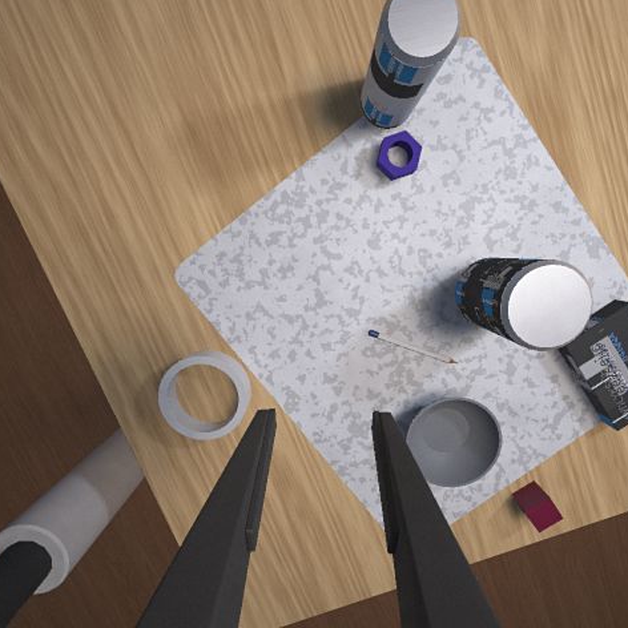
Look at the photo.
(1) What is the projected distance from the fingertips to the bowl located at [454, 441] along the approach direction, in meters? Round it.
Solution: 0.23 m forward.
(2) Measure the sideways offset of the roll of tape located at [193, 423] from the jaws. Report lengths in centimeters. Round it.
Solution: 15 cm left or so.
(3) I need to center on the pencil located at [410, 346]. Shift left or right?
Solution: Confirmed: right.
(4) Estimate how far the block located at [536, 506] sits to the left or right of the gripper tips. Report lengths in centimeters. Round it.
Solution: For the block located at [536, 506]: 23 cm right.
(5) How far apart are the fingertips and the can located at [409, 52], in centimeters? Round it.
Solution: Close to 24 cm.
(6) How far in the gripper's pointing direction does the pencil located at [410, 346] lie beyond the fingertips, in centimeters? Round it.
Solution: Something like 26 cm.
